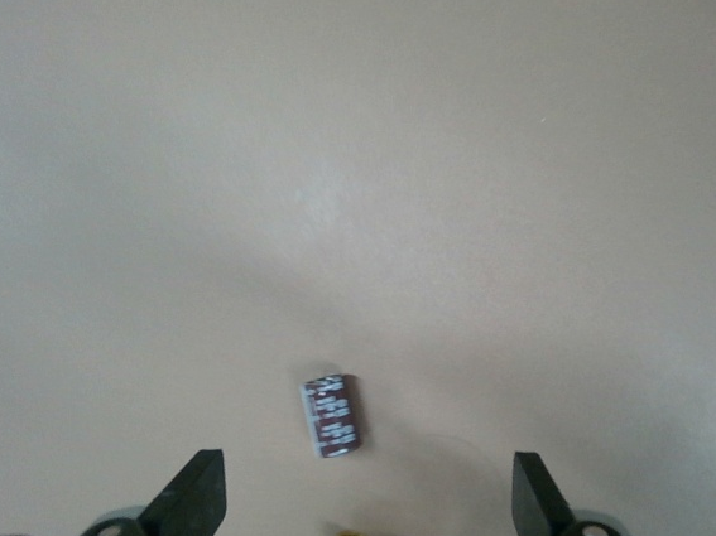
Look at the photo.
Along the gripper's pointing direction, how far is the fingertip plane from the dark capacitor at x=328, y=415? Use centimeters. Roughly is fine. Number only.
13
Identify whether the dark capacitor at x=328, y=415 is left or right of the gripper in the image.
left
